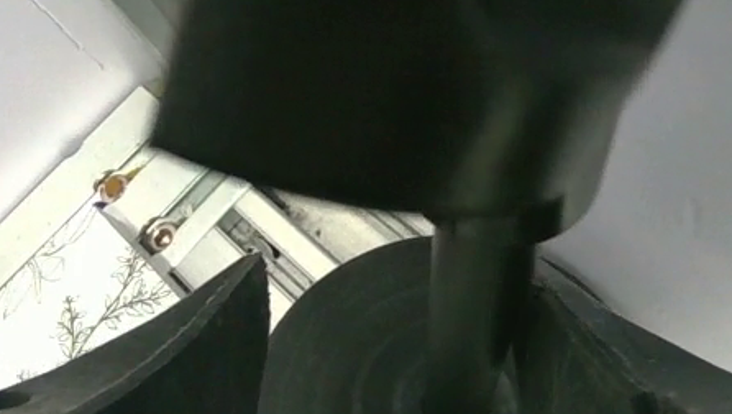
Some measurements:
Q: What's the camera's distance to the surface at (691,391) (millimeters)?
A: Approx. 73 millimeters.
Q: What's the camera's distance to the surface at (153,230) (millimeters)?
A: Approx. 239 millimeters.
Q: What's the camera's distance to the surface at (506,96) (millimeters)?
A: Approx. 73 millimeters.
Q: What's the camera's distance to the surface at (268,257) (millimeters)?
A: Approx. 233 millimeters.
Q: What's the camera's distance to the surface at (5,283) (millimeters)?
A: Approx. 239 millimeters.
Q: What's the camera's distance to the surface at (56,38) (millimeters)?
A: Approx. 237 millimeters.
